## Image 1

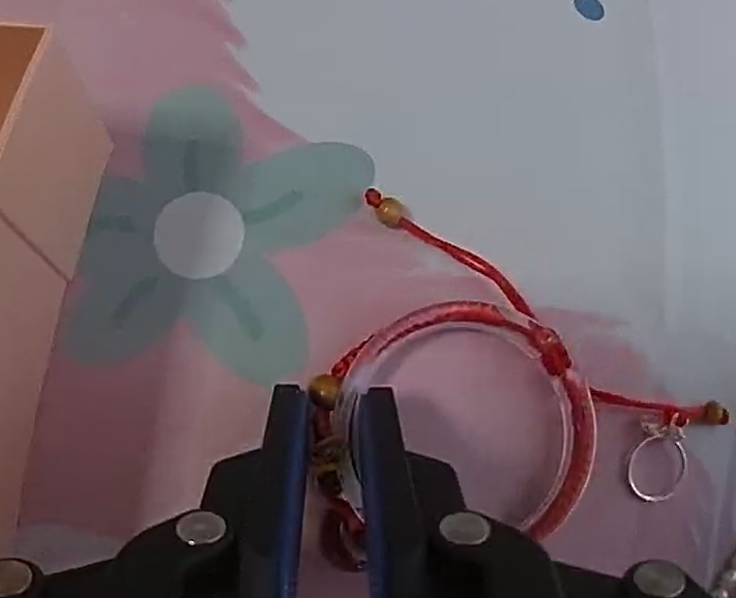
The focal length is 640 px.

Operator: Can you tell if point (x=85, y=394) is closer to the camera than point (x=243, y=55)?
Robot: Yep
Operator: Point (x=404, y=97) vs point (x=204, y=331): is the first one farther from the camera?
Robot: Yep
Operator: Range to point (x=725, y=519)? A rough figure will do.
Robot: Point (x=725, y=519) sits about 0.14 metres away.
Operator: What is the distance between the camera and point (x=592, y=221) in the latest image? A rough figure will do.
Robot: Close to 0.16 metres.
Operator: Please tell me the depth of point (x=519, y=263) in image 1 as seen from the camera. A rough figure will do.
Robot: Depth: 0.15 metres.
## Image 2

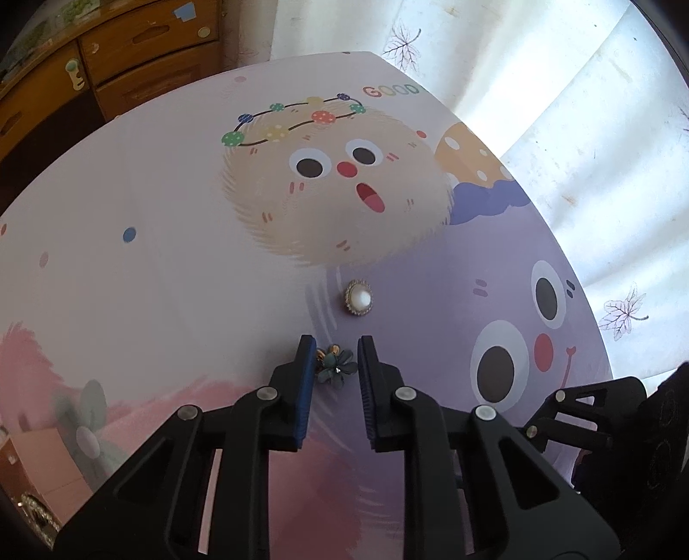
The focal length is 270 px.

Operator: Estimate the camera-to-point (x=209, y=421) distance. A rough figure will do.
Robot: About 0.06 metres.
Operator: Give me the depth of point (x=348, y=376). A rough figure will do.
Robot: Roughly 0.13 metres.
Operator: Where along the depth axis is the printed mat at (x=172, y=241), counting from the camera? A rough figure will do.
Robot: The camera is 0.13 metres from the printed mat at (x=172, y=241).
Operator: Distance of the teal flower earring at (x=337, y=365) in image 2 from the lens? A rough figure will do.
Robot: It's roughly 0.13 metres from the lens.
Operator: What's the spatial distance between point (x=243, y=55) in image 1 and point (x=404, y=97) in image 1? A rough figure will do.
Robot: Around 0.04 metres, point to point.
